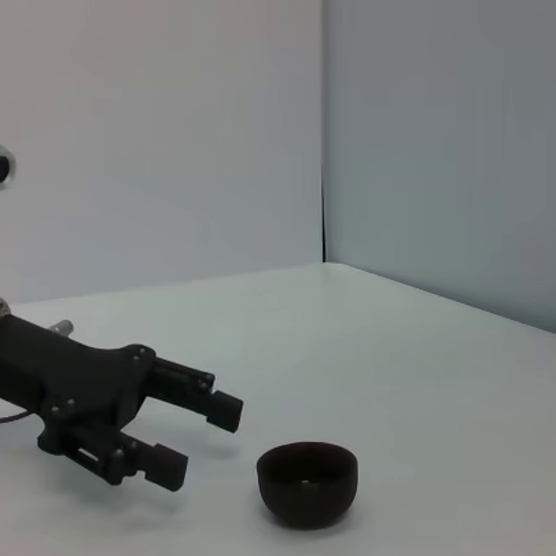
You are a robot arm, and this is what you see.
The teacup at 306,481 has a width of 0.048 meters.
